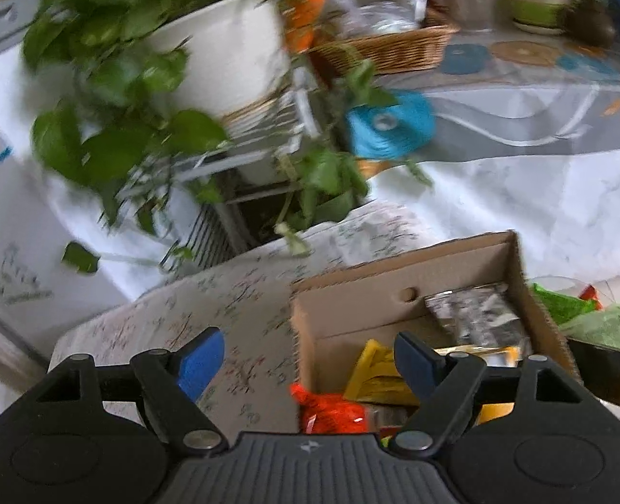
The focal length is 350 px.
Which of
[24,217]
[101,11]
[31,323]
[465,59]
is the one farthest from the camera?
[31,323]

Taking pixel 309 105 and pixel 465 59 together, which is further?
pixel 465 59

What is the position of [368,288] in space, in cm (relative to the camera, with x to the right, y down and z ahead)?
(4.6, 2.9, 27.9)

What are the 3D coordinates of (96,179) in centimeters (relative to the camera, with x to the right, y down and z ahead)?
(-18.8, -6.4, 27.3)

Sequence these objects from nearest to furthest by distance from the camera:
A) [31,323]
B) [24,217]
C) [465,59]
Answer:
1. [24,217]
2. [465,59]
3. [31,323]

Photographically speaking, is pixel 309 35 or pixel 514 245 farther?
pixel 309 35

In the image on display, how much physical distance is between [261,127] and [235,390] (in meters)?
0.27

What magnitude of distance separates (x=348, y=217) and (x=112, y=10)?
358mm

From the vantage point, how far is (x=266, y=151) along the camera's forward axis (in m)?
0.33

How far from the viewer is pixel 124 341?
0.42 meters

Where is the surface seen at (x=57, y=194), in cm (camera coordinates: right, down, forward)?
(-30.0, -6.8, 34.5)

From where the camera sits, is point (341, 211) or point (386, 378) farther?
point (341, 211)

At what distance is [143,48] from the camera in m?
0.26

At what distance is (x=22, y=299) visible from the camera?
19.48 inches

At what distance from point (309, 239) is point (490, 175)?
0.841 feet

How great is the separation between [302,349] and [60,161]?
10.26 inches

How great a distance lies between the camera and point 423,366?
0.329 ft

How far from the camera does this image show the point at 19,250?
0.40 m

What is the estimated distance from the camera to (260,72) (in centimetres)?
34.1

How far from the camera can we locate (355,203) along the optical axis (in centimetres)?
42.5

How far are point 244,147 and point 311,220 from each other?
0.374ft

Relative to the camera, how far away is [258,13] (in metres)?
0.30

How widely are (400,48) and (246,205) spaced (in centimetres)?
48.5
